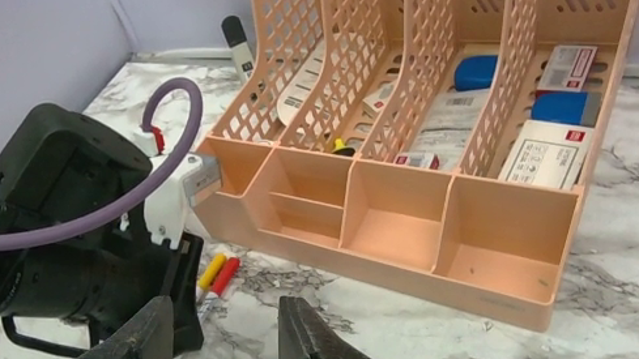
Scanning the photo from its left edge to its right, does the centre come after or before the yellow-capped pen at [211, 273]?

After

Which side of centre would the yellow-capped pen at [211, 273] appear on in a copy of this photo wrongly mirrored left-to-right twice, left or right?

Left

